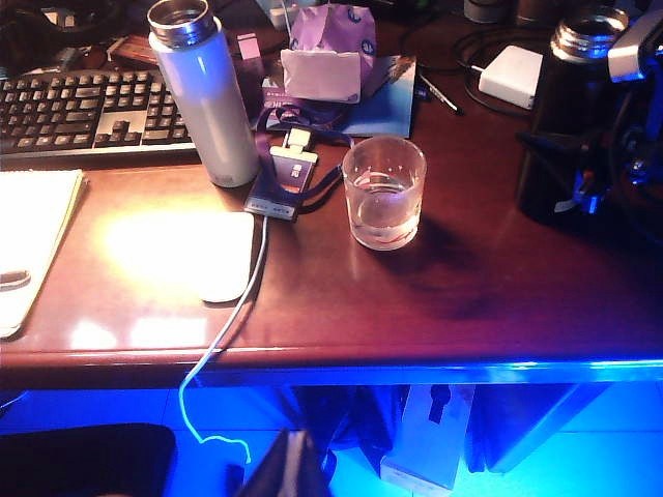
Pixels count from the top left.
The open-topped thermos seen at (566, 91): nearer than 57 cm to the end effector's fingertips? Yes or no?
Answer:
yes
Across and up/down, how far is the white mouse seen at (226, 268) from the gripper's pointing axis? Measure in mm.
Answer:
left 112 mm / down 173 mm
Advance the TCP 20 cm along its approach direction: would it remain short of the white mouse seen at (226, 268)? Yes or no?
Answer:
yes
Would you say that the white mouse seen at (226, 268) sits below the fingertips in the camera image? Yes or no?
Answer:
no
